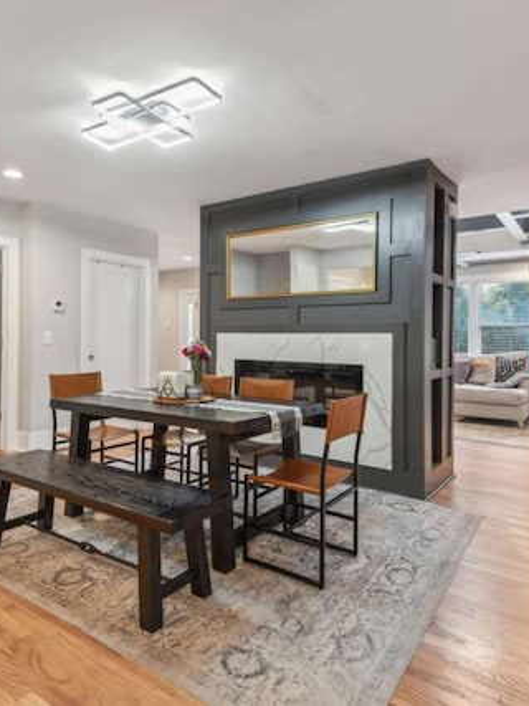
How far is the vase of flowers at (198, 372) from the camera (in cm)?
292.4
